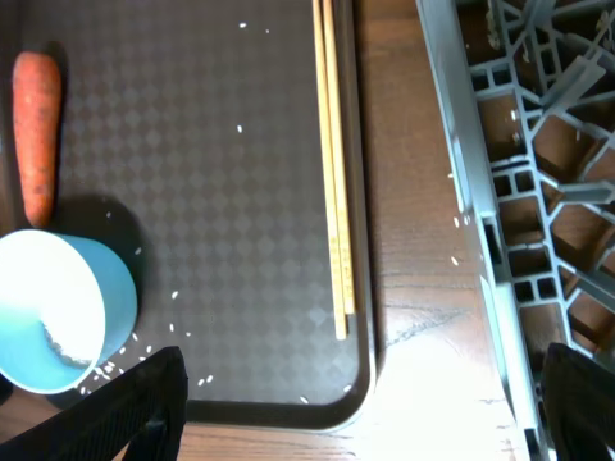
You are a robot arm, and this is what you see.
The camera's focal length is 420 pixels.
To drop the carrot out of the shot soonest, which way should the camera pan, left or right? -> right
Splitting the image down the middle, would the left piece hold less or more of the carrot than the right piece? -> more
